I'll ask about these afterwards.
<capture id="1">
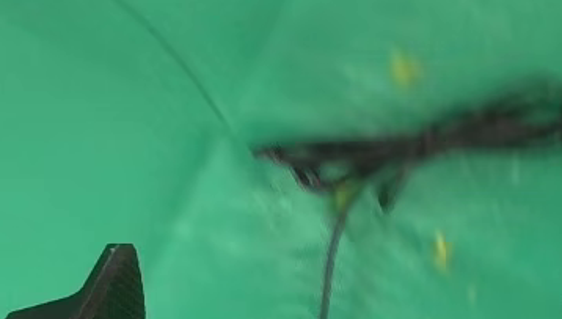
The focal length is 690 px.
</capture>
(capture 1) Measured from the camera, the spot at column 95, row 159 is 26.4 centimetres away.
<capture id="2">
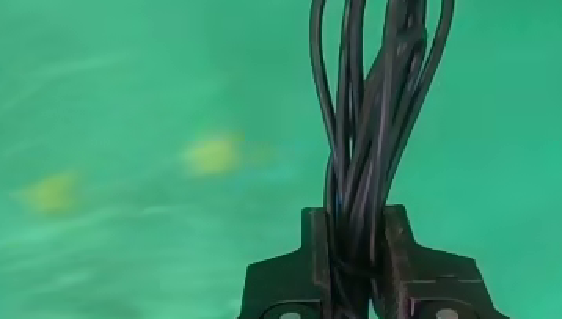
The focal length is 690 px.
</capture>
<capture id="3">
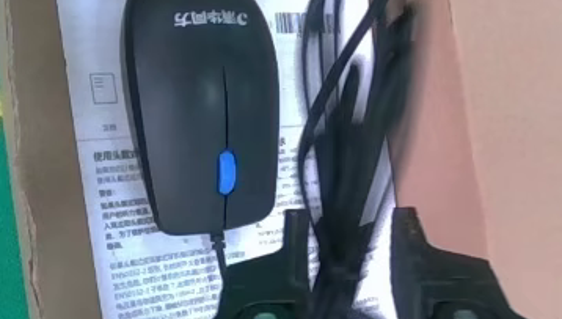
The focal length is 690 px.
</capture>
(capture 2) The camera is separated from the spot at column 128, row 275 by 21.3 centimetres.
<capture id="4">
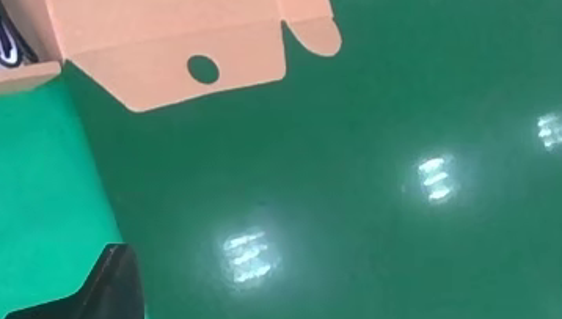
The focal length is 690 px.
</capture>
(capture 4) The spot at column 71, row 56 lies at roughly 45.4 centimetres from the camera.
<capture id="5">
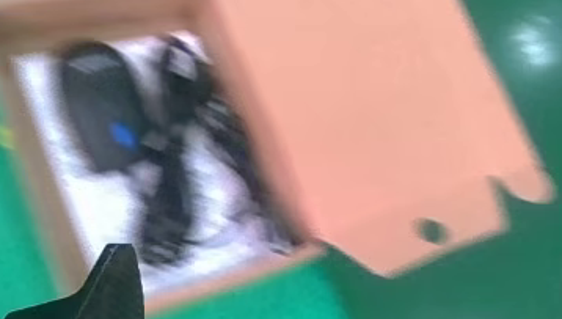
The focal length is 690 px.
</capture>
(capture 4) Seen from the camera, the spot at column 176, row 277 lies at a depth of 50.3 centimetres.
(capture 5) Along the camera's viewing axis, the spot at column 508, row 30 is 80.7 centimetres out.
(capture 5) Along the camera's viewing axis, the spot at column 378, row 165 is 61.0 centimetres out.
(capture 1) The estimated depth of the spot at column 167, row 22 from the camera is 26.3 centimetres.
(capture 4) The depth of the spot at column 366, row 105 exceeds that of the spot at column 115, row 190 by 18.9 centimetres.
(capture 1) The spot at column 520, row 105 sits 29.9 centimetres from the camera.
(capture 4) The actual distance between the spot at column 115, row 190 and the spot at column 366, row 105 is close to 28.5 centimetres.
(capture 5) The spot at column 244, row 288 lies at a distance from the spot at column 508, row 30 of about 46.6 centimetres.
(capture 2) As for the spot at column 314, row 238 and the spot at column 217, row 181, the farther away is the spot at column 217, row 181.
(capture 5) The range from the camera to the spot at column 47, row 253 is 48.6 centimetres.
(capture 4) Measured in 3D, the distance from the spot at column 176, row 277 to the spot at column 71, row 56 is 16.9 centimetres.
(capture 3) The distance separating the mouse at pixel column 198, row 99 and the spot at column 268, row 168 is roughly 4.1 centimetres.
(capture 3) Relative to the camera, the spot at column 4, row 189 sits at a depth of 24.1 centimetres.
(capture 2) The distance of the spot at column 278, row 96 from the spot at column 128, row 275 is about 7.3 centimetres.
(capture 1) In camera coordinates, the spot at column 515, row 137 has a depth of 30.0 centimetres.
